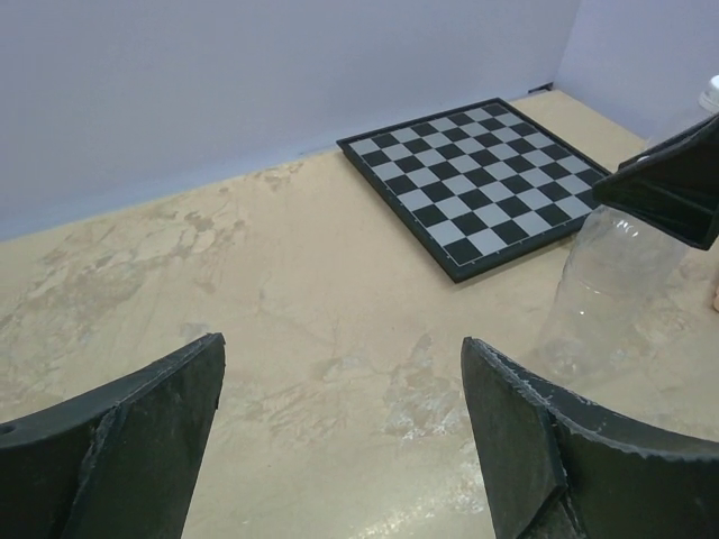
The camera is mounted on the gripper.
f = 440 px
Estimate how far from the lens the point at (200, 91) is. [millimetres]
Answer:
Approx. 577 mm.
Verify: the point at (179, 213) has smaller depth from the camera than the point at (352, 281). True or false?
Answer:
False.
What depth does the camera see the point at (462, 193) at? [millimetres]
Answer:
Approx. 585 mm.
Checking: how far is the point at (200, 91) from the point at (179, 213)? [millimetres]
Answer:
Approx. 165 mm.
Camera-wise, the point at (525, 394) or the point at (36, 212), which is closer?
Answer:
The point at (525, 394).
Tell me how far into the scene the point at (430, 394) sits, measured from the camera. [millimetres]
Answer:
Approx. 417 mm.
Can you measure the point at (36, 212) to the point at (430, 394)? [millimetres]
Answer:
Approx. 564 mm.
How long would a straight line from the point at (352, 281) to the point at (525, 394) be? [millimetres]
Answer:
Approx. 421 mm.
